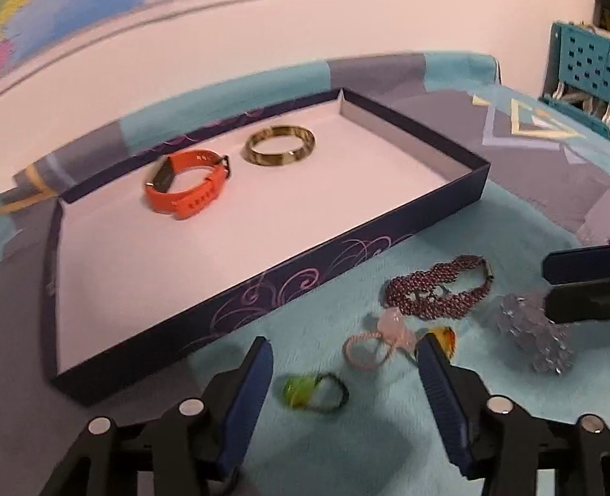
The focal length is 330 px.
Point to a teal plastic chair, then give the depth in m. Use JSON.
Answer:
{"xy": [595, 67], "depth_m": 0.468}

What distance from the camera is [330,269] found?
173 millimetres

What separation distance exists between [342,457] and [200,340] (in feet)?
0.28

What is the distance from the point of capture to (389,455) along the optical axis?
11.2cm

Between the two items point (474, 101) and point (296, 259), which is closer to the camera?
point (296, 259)

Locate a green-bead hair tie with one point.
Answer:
(313, 392)

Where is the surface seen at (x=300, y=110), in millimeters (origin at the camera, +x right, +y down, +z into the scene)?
(-7, -136, 309)

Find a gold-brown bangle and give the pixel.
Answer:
(279, 145)

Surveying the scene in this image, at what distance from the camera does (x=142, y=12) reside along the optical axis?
245 mm

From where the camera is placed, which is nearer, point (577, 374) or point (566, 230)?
point (577, 374)

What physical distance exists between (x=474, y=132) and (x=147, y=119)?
1.130 ft

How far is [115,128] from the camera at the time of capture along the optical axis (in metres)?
0.29

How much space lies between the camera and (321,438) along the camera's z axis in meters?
0.12

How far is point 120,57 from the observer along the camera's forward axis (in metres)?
0.26

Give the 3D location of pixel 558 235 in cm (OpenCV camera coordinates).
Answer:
(18.1, -1.1, 18.7)

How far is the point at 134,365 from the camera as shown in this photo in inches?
5.31

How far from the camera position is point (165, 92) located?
312 millimetres

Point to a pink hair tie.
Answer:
(375, 345)

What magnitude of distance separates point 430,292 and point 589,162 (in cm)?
29.4

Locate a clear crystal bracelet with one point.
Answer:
(537, 334)

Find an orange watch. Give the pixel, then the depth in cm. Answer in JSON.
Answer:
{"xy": [186, 179], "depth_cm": 26.4}

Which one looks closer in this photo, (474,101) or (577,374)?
(577,374)

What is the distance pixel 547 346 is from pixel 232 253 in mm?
188
